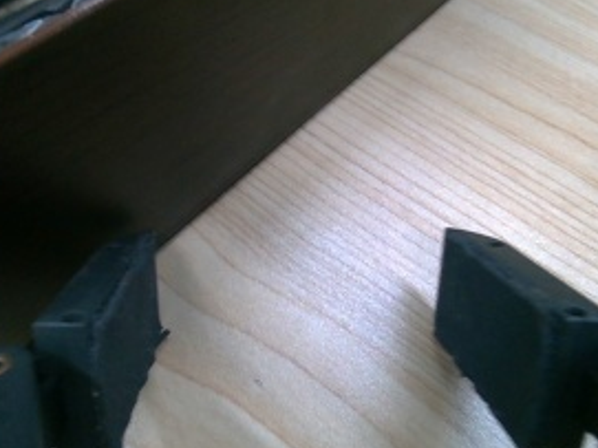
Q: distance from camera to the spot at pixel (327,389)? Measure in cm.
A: 10.0 cm.
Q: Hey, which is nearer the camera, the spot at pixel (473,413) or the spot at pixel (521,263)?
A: The spot at pixel (521,263).
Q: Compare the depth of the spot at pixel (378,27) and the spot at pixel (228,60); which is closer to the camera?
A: The spot at pixel (228,60).
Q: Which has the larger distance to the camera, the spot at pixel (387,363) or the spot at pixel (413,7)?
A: The spot at pixel (413,7).
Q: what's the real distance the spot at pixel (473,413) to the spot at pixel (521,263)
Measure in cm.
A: 3.9 cm.
